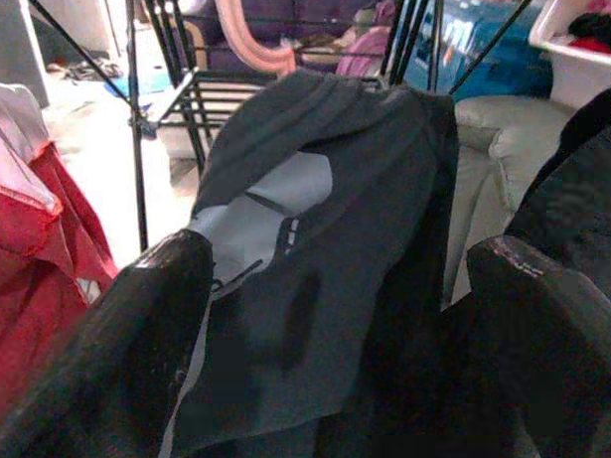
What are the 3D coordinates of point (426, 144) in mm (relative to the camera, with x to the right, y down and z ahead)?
(69, -48, 229)

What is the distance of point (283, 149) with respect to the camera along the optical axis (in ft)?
0.510

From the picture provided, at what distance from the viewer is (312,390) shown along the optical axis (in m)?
0.243

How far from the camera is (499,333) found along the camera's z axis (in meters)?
0.088

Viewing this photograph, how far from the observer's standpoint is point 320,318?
23.1 cm

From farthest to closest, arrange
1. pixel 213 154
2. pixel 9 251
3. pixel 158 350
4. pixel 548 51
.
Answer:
pixel 548 51 → pixel 9 251 → pixel 213 154 → pixel 158 350

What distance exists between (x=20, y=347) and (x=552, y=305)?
387 mm

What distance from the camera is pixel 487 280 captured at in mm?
94

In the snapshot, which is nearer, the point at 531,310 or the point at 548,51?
the point at 531,310

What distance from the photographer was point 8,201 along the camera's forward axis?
11.18 inches

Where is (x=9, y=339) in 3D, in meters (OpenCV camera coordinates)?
(-0.235, 0.088, 0.321)

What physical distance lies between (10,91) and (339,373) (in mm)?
358

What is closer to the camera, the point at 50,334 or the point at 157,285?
the point at 157,285

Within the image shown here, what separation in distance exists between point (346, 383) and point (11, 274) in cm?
26.5

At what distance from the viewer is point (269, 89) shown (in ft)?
0.499

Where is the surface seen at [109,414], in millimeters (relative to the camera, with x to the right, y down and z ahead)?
(-28, 27, 58)

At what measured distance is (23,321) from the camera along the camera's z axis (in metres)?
0.331

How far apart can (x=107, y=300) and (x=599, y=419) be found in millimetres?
81

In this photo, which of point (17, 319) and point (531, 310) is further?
point (17, 319)

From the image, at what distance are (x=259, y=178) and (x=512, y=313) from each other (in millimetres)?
102

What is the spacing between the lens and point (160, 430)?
72mm

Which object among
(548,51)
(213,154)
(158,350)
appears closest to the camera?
(158,350)

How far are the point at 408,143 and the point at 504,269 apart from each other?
5.68 inches
